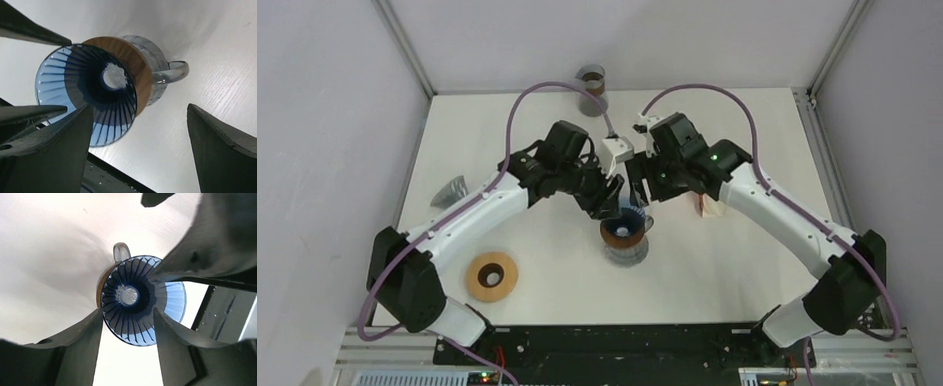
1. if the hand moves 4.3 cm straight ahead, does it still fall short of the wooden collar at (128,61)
Yes.
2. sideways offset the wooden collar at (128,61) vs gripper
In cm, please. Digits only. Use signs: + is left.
+1.2
